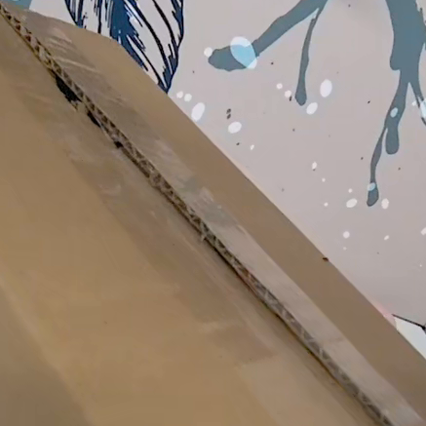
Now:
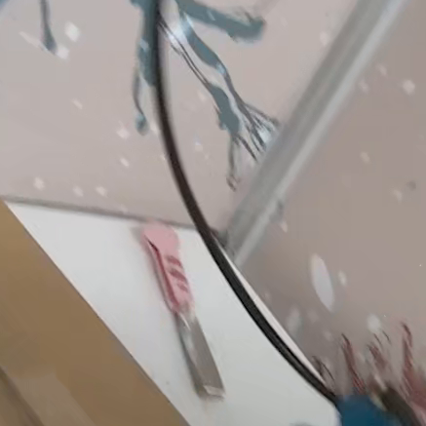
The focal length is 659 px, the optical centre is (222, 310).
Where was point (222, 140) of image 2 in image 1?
out of view
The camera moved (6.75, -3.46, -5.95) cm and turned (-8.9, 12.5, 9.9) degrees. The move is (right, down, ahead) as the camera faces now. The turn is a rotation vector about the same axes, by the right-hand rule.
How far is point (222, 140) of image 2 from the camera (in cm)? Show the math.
Same point in image 1: out of view, so can't triangulate
Depth ≈ 81.2 cm
